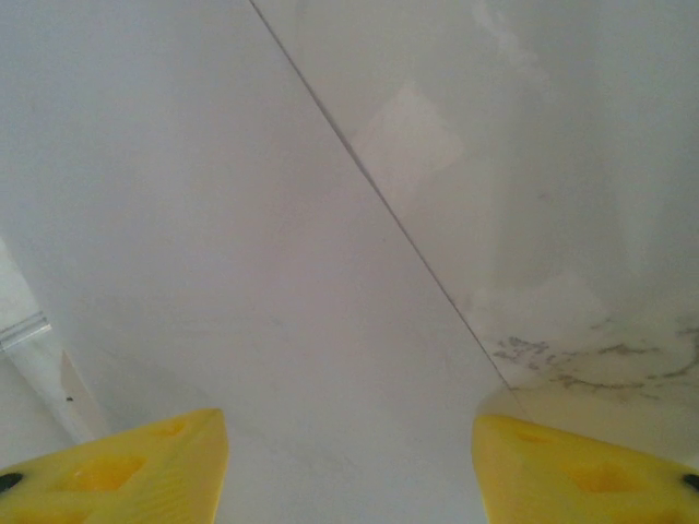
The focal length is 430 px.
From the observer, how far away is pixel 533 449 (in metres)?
0.072

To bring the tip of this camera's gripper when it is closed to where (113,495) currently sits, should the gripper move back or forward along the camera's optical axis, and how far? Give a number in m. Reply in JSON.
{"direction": "back", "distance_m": 0.034}

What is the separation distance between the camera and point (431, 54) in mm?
60

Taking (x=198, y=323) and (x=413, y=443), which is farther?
(x=198, y=323)

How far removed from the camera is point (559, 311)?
2.62 inches

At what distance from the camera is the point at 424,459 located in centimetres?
10.7

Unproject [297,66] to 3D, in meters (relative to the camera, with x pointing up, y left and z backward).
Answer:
(0.035, 0.009, -0.076)

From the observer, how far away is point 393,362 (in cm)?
9.8

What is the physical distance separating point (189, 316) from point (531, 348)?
110 millimetres

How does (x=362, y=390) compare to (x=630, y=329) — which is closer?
(x=630, y=329)

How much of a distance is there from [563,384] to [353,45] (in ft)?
0.215

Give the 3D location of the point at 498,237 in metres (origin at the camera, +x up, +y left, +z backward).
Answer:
(0.004, -0.023, -0.066)

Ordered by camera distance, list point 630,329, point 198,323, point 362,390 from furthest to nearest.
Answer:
point 198,323, point 362,390, point 630,329

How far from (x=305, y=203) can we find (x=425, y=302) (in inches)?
1.31

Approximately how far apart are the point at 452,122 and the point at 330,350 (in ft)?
0.226

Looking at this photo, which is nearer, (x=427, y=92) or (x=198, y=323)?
(x=427, y=92)

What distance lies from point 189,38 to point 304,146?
3.7 cm

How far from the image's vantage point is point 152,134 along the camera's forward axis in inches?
4.60

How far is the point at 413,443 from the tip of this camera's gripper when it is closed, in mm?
23

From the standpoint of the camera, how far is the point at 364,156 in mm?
76

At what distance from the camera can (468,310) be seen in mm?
77

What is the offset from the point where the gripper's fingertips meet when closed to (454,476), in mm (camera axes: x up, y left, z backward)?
(-15, -25, -9)

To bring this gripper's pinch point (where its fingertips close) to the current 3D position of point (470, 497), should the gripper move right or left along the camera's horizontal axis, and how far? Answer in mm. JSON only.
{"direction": "right", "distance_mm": 29}

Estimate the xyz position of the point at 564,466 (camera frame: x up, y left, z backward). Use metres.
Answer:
(-0.032, -0.035, -0.069)

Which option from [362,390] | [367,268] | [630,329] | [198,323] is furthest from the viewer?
[198,323]

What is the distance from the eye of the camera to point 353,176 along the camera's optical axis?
0.262 feet

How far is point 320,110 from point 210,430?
0.064 m
